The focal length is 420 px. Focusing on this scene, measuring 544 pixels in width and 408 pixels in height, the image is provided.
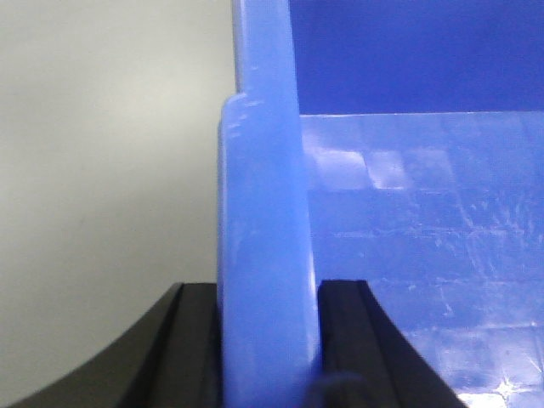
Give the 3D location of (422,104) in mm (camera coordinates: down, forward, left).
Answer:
(-58, 305, -117)

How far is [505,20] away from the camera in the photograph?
9.50 inches

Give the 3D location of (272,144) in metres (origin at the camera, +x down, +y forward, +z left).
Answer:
(-0.009, 0.092, -0.003)

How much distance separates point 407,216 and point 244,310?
0.736 feet

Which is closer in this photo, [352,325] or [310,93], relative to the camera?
[352,325]

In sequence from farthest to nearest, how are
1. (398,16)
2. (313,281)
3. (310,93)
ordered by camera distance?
(310,93) → (398,16) → (313,281)

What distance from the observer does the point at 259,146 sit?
9.2cm

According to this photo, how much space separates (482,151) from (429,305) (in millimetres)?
122

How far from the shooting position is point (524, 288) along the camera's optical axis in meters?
0.278

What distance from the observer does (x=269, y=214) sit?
0.087 meters

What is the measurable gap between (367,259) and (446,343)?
6.7 cm

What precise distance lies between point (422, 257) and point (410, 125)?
0.099m

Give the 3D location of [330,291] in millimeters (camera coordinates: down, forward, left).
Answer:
(24, 96, -16)

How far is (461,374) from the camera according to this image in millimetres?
252

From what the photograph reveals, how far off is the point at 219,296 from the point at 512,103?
0.306m

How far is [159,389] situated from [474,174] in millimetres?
287

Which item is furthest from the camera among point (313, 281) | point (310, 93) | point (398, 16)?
point (310, 93)

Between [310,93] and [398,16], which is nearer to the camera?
[398,16]

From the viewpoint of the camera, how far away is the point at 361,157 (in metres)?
0.301

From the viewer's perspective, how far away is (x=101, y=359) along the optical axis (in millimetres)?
75

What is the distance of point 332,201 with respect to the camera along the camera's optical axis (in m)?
0.292

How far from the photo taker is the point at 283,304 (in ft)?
0.268

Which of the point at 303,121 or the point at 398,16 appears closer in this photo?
the point at 398,16
